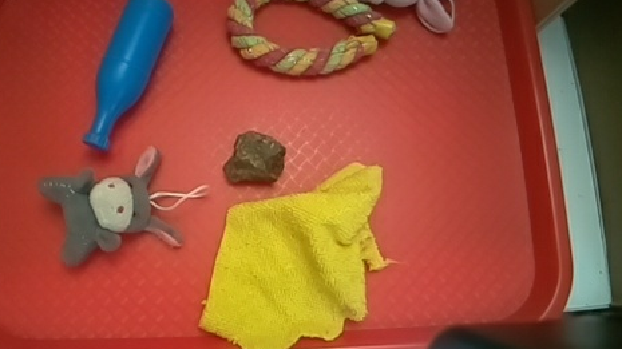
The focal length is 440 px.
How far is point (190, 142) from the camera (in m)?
0.29
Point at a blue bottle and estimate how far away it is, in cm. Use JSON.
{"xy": [129, 67], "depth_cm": 26.5}
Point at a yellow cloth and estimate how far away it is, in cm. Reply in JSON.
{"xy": [294, 260], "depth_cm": 26.7}
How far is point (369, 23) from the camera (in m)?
0.29
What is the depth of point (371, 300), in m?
0.28
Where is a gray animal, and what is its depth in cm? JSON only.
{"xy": [110, 210], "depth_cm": 24.9}
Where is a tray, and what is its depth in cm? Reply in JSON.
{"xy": [480, 130], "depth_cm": 28.9}
